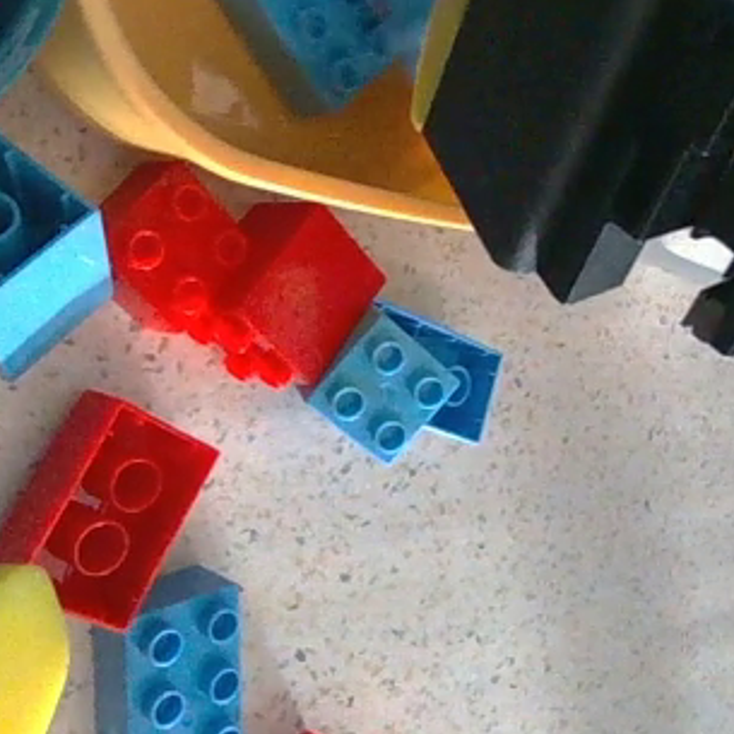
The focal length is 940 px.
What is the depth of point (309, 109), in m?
0.267
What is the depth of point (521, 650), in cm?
36.7
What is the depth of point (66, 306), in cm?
21.1
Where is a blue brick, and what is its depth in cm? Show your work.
Pixel: (167, 675)
Edge pixels: (97, 712), (239, 707)
Size in the image = sqrt((239 - 97)^2 + (712 - 707)^2) = 142 px
Actual size: about 3.5 cm
Depth = focal length * actual size / size in the image = 940 * 3.5 / 142 = 23.2 cm
